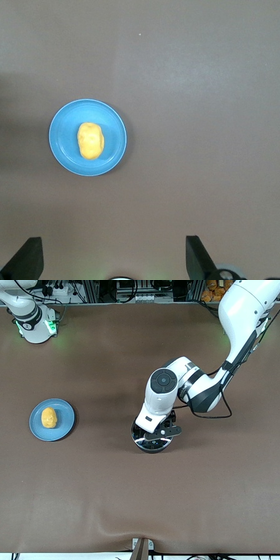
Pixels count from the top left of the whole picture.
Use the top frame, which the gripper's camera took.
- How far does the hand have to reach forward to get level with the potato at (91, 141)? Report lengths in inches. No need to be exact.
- 17 inches
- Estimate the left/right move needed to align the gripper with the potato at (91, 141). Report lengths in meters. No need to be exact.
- left by 0.08 meters
